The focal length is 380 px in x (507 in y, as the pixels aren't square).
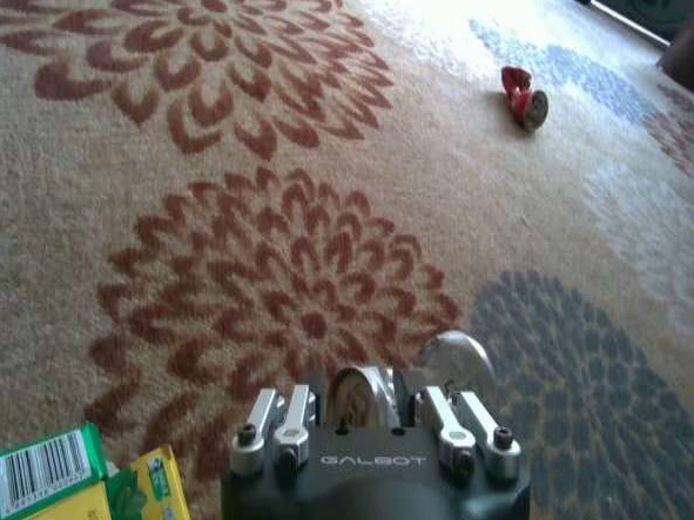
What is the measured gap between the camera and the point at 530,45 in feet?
3.377

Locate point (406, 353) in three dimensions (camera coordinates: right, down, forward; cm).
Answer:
(4.8, 5.7, 31.0)

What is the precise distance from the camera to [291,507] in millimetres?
110

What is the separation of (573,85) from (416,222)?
2.487ft

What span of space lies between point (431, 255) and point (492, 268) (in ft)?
0.244

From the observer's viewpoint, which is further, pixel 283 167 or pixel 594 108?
pixel 594 108

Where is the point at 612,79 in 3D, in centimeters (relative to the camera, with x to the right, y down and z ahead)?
(76.7, -39.2, 110.6)

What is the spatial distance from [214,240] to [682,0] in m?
2.515

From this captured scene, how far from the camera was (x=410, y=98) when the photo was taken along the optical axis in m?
0.591

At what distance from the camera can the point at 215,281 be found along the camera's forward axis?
11.40 inches

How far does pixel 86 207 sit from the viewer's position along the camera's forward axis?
0.290m

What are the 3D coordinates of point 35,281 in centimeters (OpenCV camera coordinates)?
(-20.3, 1.0, 24.4)

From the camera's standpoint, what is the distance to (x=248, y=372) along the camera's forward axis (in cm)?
25.7

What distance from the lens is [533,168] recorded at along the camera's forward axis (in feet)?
1.929

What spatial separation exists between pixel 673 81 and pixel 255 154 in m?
1.643

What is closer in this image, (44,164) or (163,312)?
(163,312)

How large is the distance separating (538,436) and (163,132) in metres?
0.390

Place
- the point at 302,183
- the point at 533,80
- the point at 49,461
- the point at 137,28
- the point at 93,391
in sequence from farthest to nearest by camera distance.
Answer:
1. the point at 533,80
2. the point at 137,28
3. the point at 302,183
4. the point at 93,391
5. the point at 49,461

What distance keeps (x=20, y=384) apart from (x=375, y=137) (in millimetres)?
392

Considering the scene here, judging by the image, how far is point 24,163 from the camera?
29.4 centimetres

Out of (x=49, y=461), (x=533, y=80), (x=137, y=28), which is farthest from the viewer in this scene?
(x=533, y=80)

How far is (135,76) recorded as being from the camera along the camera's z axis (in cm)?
40.2

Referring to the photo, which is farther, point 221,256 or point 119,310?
point 221,256
